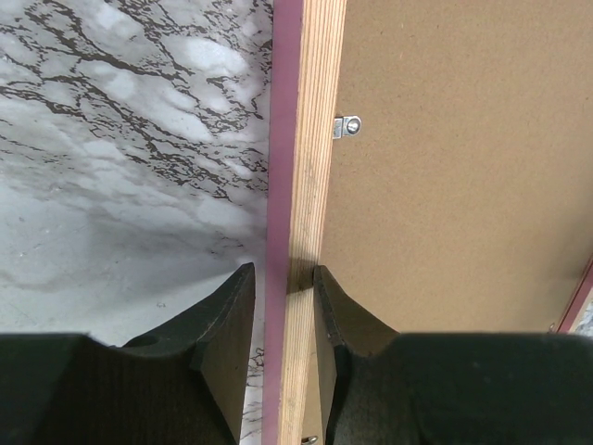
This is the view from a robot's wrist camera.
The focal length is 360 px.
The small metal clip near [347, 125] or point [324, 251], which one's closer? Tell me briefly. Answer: Should be the small metal clip near [347, 125].
